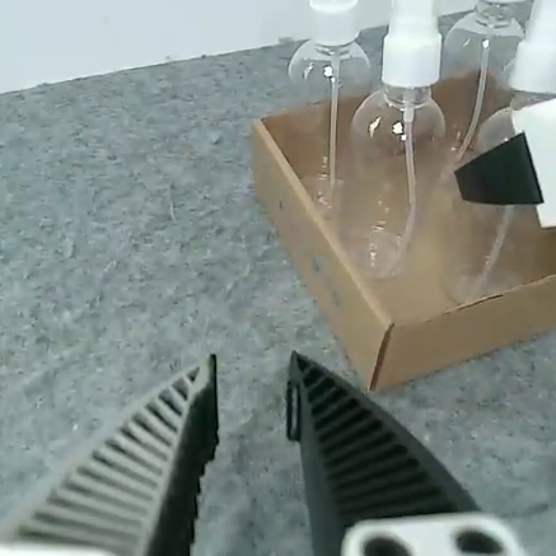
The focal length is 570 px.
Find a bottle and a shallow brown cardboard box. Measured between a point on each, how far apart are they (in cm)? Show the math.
Bottle: pixel (398, 124), depth ~ 24.1 cm
Shallow brown cardboard box: pixel (401, 331), depth ~ 22.5 cm
Gap across the image ~ 8.6 cm
Depth gap = 24.1 - 22.5 = 1.6 cm
Straight-line distance = sqrt(gap across the image**2 + depth gap**2) = sqrt(8.6**2 + 1.6**2) = 8.7 cm
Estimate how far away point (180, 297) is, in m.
0.29
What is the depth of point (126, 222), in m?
0.33
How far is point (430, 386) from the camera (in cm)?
26.0
